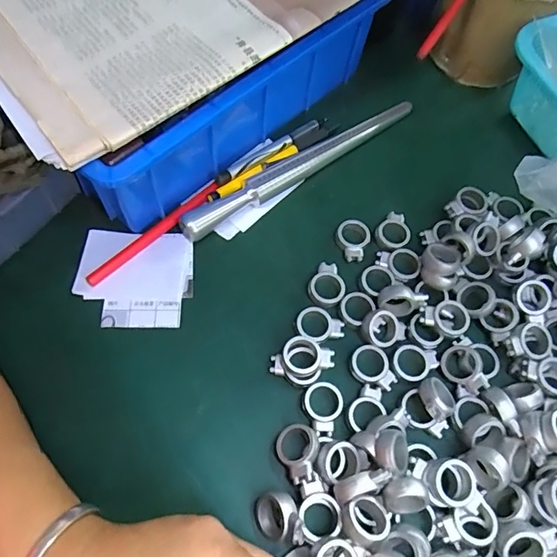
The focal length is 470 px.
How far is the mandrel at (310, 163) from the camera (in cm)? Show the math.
Edges: (182, 233), (410, 102)
Real size ≈ 21.6 cm
Size in pixels = √((410 − 182)² + (233 − 102)²) = 263 px
Depth = focal length × real size ÷ size in pixels = 470 × 21.6 ÷ 263 = 38.6 cm
